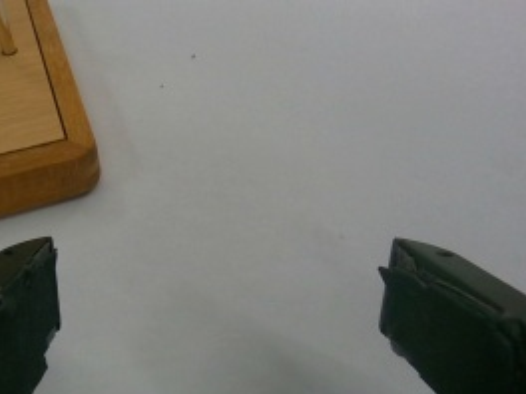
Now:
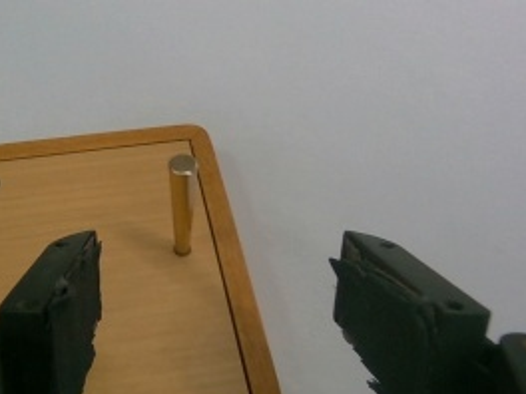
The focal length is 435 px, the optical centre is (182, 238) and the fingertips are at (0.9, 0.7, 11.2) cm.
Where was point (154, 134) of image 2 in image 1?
out of view
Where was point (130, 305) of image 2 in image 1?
out of view
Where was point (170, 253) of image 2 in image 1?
out of view
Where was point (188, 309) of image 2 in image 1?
[12, 88]
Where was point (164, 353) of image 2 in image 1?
out of view
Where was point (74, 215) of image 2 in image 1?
out of view
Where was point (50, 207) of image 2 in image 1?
out of view
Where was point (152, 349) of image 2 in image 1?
out of view
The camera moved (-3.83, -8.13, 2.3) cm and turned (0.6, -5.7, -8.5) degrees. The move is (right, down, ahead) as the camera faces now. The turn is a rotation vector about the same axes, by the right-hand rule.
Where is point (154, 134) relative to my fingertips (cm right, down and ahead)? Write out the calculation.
In image 1: out of view, so can't triangulate
Depth ≈ 17.6 cm
Right of the camera = (x - centre x) · depth / focal length = (154 - 182) · 17.6 / 435 = -1.1 cm
Down from the camera = (y - centre y) · depth / focal length = (134 - 238) · 17.6 / 435 = -4.2 cm
Offset = (right, down, depth) - fingertips = (-1.1, -4.2, 17.6) - (0.9, 0.7, 11.2) = (-2.0, -4.9, 6.4) cm
Between the fingers? no
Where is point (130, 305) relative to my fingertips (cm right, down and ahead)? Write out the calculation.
In image 1: out of view, so can't triangulate
Depth ≈ 13.7 cm
Right of the camera = (x - centre x) · depth / focal length = (130 - 182) · 13.7 / 435 = -1.6 cm
Down from the camera = (y - centre y) · depth / focal length = (305 - 238) · 13.7 / 435 = 2.1 cm
Offset = (right, down, depth) - fingertips = (-1.6, 2.1, 13.7) - (0.9, 0.7, 11.2) = (-2.5, 1.4, 2.5) cm
Between the fingers? no
